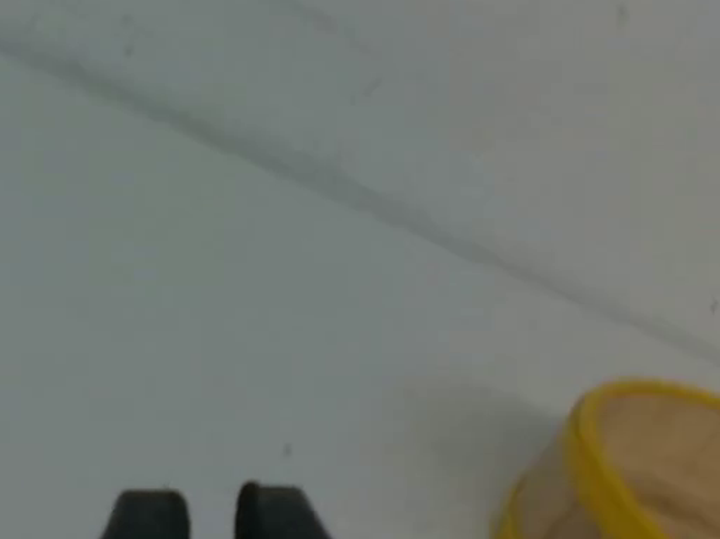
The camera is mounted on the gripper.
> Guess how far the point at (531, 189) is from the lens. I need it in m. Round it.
0.84
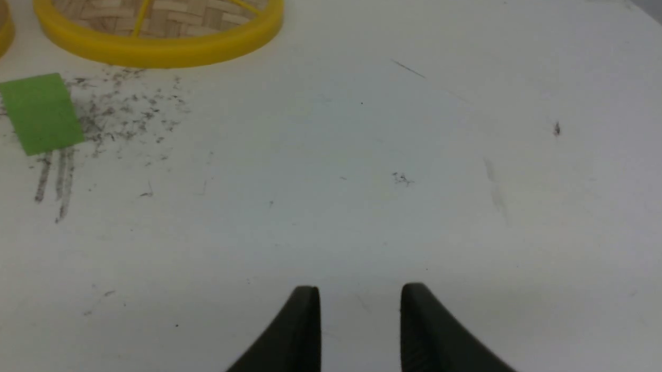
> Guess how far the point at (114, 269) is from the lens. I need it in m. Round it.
0.25
